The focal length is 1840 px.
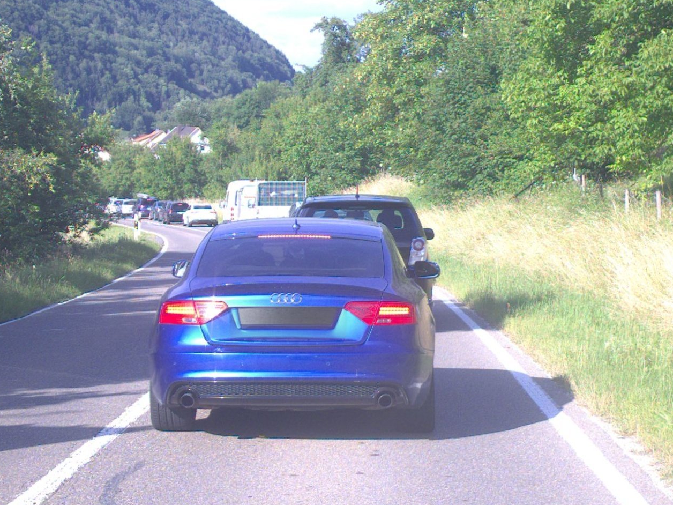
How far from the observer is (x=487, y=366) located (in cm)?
1709

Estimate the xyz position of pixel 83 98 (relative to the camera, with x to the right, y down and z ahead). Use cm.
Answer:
(-576, -348, 4173)

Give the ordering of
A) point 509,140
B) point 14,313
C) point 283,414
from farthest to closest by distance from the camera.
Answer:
point 509,140, point 14,313, point 283,414

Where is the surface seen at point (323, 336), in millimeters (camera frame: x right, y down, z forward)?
(-77, 498, 11001)

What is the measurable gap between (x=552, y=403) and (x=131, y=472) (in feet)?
14.6

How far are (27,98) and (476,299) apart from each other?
52.2ft

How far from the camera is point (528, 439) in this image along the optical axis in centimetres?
1178

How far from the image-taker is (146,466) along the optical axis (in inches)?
410

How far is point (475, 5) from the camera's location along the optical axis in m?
72.3

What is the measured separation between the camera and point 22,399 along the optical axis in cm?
1378

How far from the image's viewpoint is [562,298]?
24754mm

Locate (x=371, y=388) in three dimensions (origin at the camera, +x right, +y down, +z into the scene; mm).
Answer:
(207, 799, 10849)

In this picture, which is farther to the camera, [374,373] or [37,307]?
[37,307]

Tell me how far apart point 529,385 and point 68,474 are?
5.97 meters

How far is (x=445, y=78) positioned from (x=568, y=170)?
712 inches

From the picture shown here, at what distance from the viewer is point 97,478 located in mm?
9918

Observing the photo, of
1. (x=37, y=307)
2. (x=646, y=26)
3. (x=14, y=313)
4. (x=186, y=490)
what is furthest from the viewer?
(x=646, y=26)

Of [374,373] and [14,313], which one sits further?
[14,313]

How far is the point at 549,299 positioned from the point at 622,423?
42.1 ft

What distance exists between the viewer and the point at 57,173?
36324 mm

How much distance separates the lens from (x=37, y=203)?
4041 centimetres

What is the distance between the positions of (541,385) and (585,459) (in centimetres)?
443
